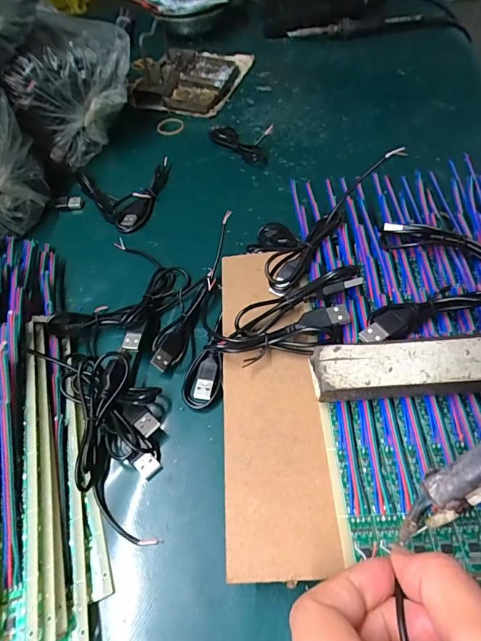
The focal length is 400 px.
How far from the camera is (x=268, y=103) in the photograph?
0.50 meters

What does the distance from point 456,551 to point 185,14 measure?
2.339 feet

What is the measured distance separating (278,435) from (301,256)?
4.94 inches

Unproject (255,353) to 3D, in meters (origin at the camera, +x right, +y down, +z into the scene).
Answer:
(0.009, 0.020, 0.243)

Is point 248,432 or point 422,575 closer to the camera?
point 422,575

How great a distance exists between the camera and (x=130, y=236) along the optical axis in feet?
1.24

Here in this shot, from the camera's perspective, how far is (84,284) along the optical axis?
0.35 metres

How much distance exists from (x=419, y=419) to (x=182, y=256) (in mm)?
234

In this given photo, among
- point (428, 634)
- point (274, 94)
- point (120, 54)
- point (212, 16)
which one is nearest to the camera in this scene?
point (428, 634)

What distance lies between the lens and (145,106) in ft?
1.68

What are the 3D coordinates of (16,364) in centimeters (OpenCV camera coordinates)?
(-14.6, 2.9, 26.3)

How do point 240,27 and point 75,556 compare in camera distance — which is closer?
point 75,556

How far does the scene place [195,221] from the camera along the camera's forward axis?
392mm

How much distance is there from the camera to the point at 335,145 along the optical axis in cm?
44.1

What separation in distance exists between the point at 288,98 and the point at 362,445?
45.5cm

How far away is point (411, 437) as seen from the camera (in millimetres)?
213

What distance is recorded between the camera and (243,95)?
20.62 inches

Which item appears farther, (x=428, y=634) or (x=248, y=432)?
(x=248, y=432)

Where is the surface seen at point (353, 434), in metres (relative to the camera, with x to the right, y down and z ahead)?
(0.060, 0.061, 0.216)

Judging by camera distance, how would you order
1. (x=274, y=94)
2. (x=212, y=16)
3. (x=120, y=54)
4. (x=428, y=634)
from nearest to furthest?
(x=428, y=634)
(x=120, y=54)
(x=274, y=94)
(x=212, y=16)

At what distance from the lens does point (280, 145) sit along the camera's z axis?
0.45 m

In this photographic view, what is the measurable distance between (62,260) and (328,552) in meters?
0.31

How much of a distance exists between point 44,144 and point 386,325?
390 millimetres
